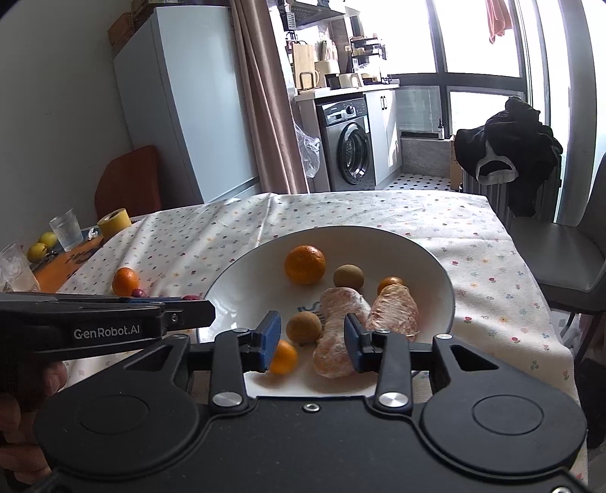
Do you think point (401, 364) or point (425, 137) is closer to the camera? Answer in a sentence. Point (401, 364) is nearer.
Do you think point (448, 41) or point (358, 360) is closer to the camera? Answer in a sentence. Point (358, 360) is nearer.
Do you think point (422, 31) or point (363, 234) is closer to the camera? Answer in a sentence. Point (363, 234) is nearer.
How far does the camera sit from point (144, 239) (centimeters)? No need to be exact. Tell me briefly. Looks like 47 cm.
